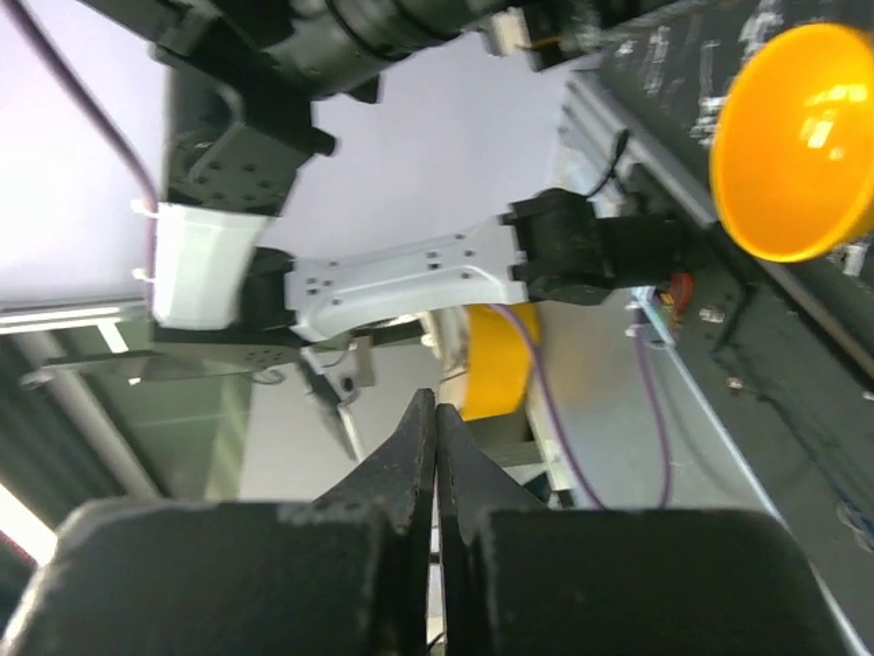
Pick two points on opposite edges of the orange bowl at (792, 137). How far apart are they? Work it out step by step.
Real span ≈ 11.1 cm
Edges: (791, 29), (791, 261)
Span in pixels = 261 - 29 = 232 px
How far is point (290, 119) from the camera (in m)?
0.229
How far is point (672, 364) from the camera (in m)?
0.494
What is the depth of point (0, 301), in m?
0.709
